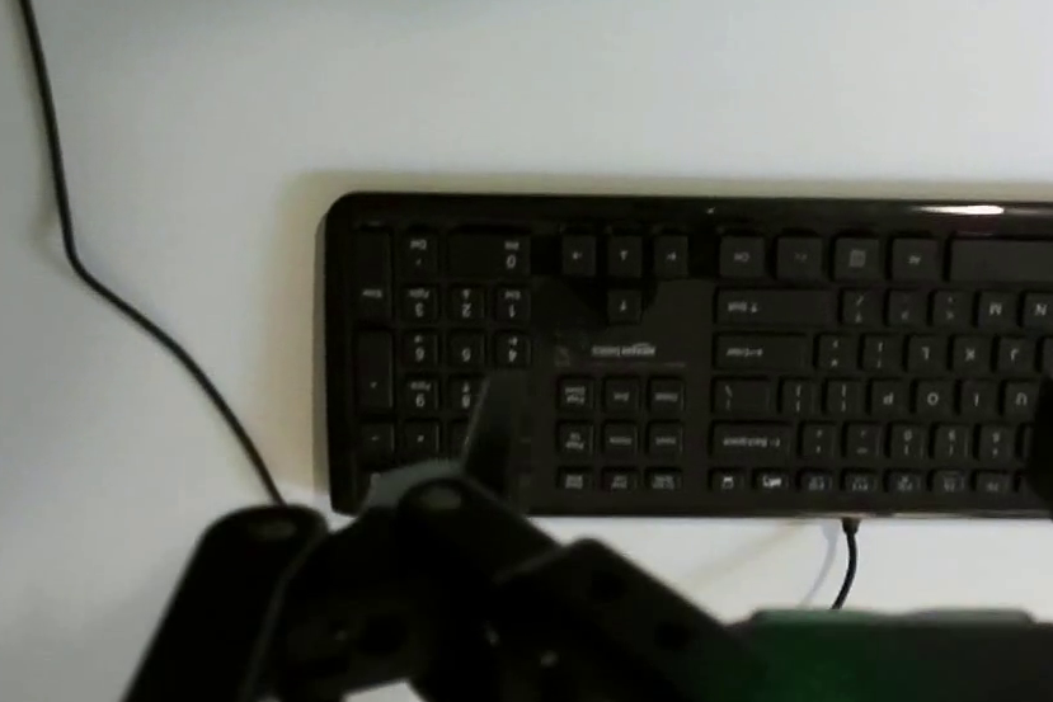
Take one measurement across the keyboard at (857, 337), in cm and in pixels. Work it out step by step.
Physical span ≈ 13.3 cm
Opposite edges: (856, 511), (859, 200)
Span in the image = sqrt((859 - 856)^2 + (511 - 200)^2) = 311 px
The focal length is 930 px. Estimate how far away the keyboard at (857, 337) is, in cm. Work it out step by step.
Depth = focal length * physical span / span in the image = 930 * 13.3 / 311 = 39.8 cm
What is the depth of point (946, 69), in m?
0.383
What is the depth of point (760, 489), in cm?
39.5
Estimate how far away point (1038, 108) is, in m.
0.387
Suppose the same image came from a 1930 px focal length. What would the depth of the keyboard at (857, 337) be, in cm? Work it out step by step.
Depth = focal length * physical span / span in the image = 1930 * 13.3 / 311 = 82.5 cm
